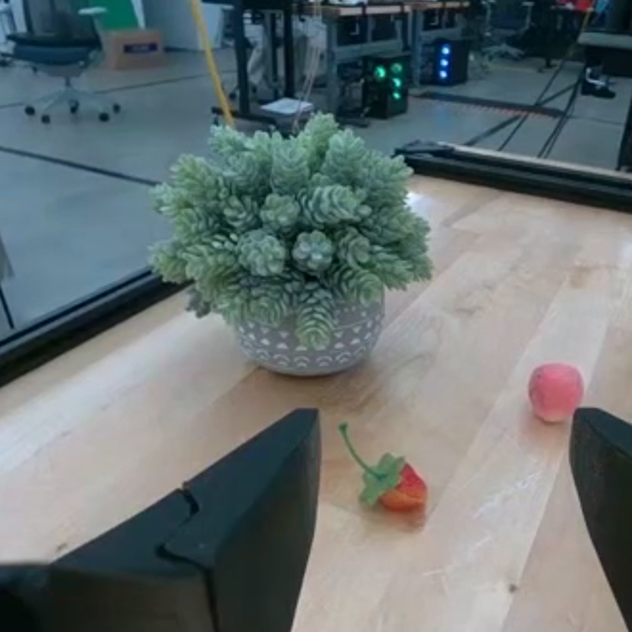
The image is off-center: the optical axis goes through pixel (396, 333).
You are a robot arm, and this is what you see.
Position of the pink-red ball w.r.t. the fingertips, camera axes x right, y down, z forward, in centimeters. (7.7, 1.1, 23.0)
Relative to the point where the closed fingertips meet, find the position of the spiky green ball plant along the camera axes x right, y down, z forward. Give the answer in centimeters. (-5.8, -7.0, 19.9)
